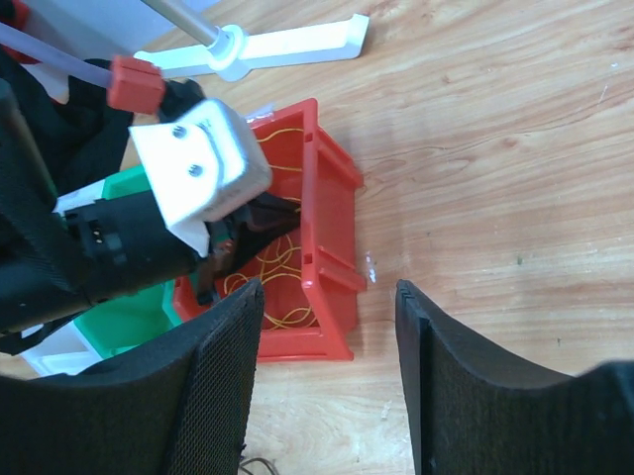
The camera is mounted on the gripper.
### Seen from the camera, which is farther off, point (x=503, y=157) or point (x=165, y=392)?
Point (x=503, y=157).

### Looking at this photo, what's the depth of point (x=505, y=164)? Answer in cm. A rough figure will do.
29 cm.

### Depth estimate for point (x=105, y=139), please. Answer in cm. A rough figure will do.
60 cm.

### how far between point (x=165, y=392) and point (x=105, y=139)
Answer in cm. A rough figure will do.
61 cm.

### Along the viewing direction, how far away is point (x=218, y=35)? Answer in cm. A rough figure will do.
46 cm.

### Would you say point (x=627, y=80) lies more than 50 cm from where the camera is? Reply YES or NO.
NO.

